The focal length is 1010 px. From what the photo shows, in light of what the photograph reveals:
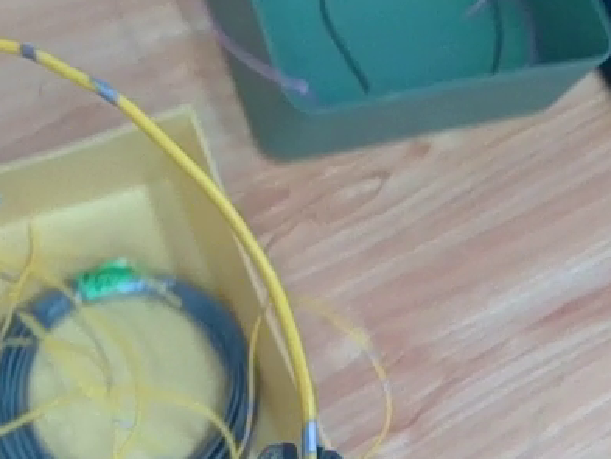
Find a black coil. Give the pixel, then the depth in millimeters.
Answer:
(117,411), 438 millimeters

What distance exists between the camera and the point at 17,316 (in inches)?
17.08

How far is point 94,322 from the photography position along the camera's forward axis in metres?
0.450

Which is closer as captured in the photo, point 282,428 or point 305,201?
point 282,428

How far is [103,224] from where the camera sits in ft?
1.541

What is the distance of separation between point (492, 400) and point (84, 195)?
219 millimetres

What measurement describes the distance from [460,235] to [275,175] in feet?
0.332

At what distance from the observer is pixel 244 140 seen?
0.508m

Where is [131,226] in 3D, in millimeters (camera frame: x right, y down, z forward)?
(-81, 0, 473)

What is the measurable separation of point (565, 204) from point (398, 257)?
0.106 m

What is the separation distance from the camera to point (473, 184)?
0.539 metres

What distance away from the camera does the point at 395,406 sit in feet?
1.573

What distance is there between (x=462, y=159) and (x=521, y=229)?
0.159 ft

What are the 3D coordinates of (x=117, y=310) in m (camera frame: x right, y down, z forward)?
(-0.085, 0.037, 0.455)

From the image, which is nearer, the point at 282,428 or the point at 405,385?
the point at 282,428

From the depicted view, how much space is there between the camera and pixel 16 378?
0.421m

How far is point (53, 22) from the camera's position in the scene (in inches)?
19.74
